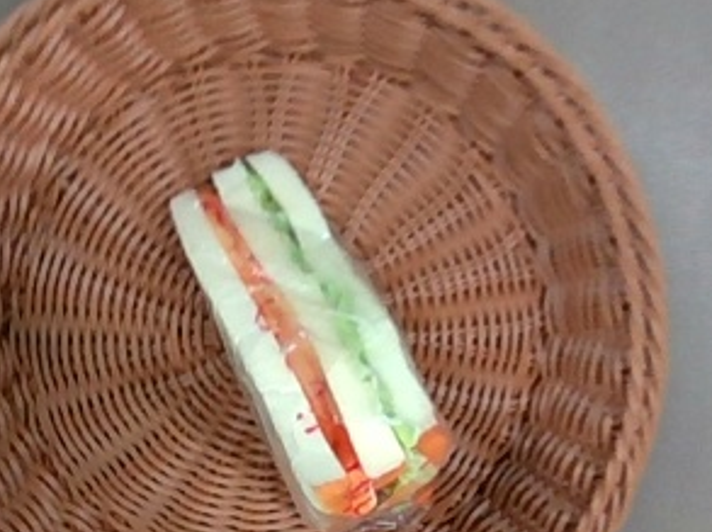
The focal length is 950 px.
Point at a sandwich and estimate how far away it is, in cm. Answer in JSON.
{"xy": [360, 440], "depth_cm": 27.1}
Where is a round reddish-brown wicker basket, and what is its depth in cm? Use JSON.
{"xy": [86, 470], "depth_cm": 39.0}
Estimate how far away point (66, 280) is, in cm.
38.3
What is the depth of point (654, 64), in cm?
38.1
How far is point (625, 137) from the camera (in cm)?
38.4
